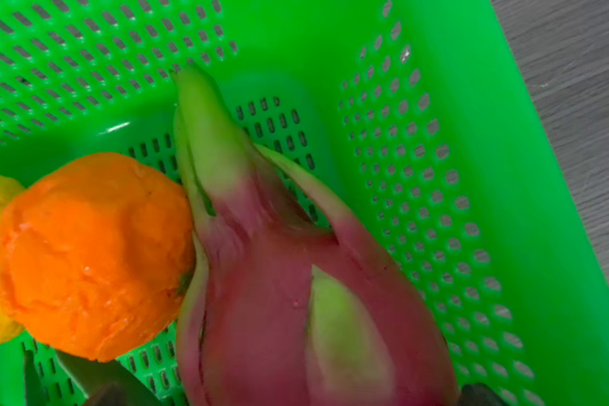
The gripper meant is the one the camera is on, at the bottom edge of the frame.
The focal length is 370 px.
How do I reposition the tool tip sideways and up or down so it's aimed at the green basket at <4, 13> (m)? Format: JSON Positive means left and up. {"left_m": 0.102, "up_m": 0.082}
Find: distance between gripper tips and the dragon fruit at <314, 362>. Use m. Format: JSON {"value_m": 0.013}
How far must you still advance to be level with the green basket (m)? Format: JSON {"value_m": 0.071}
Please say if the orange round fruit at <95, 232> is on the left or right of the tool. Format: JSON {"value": "left"}
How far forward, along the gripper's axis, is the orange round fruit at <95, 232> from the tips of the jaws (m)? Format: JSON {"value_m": 0.041}
